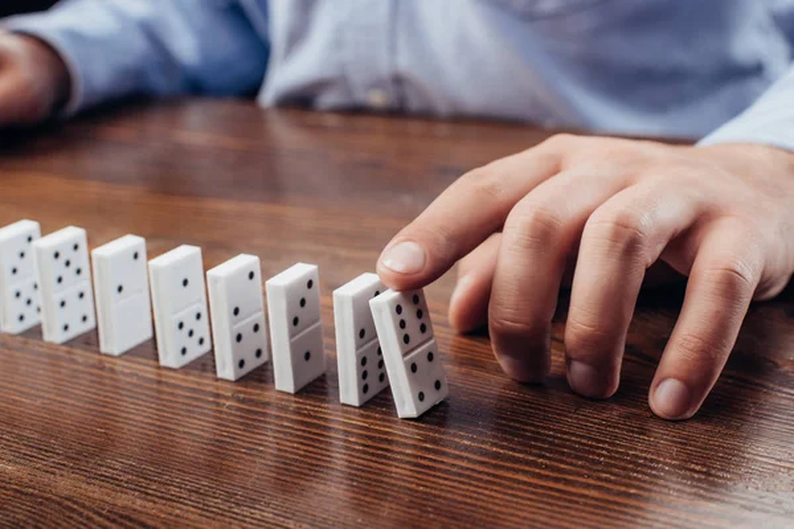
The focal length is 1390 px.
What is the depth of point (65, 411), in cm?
50.3
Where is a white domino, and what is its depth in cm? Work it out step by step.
Location: (357, 341)
Endpoints: (356, 278), (360, 405)
Size in pixels = sqrt((360 - 356)^2 + (405 - 278)^2) = 127 px
True size: about 4.6 cm
Distance from the camera = focal length * true size / size in pixels = 1390 * 4.6 / 127 = 50.3 cm
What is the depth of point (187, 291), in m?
0.543
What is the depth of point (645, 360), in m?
0.531
